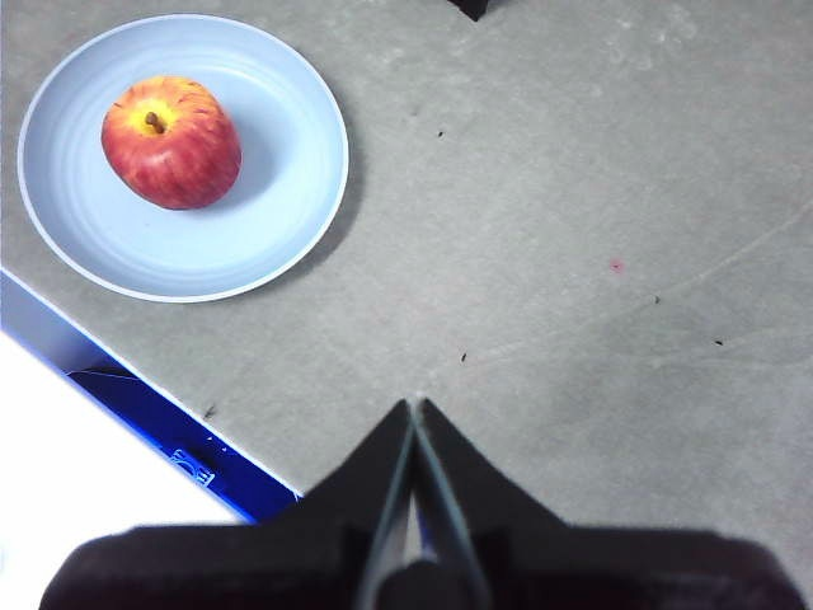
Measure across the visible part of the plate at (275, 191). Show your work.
True size ≈ 19.8 cm
Edge pixels: (18, 158), (348, 158)
Apparent size = 348 - 18 = 330 px
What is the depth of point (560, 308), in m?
0.399
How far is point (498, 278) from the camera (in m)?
0.398
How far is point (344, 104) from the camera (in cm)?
41.4
